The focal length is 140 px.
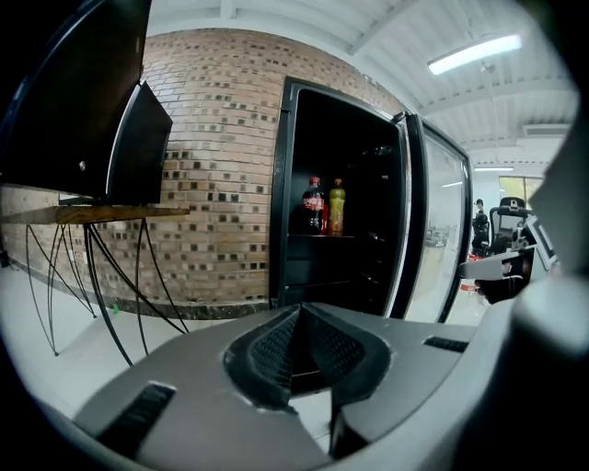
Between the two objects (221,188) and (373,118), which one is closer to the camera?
(373,118)

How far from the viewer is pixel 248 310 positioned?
2.822 ft

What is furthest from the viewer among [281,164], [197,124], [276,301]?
[197,124]

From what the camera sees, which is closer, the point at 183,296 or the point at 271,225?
the point at 271,225

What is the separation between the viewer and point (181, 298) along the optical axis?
28.59 inches

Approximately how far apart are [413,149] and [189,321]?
1.436 m

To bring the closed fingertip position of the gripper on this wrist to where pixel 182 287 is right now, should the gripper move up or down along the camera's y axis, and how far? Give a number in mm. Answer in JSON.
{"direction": "down", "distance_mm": 292}

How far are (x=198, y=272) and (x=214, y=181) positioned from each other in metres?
0.575

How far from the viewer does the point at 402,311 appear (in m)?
0.341

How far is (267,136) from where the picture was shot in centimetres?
79.3

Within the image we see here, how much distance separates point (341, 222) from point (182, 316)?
3.823ft

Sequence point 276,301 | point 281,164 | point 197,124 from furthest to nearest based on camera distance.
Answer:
point 197,124 > point 276,301 > point 281,164

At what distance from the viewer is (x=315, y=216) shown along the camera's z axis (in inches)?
15.09

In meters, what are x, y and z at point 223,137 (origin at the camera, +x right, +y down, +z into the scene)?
(-0.455, -0.607, 0.701)

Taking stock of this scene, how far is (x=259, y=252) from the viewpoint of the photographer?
885 millimetres

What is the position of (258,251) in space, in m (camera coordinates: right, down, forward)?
(-0.249, 0.110, 0.881)

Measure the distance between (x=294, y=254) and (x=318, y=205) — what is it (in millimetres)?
299

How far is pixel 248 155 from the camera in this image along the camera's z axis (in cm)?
77.7

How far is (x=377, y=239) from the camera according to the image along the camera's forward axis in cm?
42.4

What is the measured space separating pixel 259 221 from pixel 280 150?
659 mm

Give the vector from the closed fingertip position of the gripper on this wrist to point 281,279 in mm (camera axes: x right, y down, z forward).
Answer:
(-39, 38, 165)

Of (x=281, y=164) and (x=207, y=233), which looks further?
(x=207, y=233)

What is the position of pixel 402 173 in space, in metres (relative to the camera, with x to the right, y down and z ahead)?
(0.314, -0.182, 0.332)

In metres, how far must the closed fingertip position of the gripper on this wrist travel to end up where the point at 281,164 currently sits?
0.234

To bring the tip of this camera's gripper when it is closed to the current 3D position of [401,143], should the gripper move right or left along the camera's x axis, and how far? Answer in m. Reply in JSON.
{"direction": "right", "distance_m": 0.311}

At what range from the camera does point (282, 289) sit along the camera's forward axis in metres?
0.280

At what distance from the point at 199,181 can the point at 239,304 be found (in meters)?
0.828
